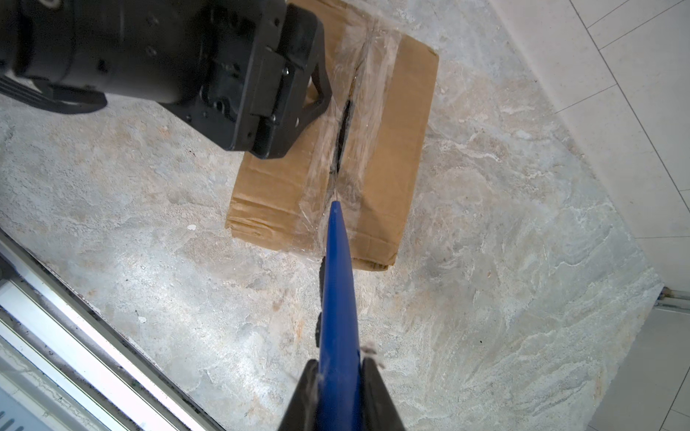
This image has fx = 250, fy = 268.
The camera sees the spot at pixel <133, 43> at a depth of 88 millimeters.
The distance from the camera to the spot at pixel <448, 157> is 410 millimeters.
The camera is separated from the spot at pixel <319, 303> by 327 millimeters.
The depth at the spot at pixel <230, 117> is 115 millimeters.
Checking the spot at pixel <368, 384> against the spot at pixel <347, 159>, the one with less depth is the spot at pixel <368, 384>.
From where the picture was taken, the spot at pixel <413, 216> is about 382 millimeters away.
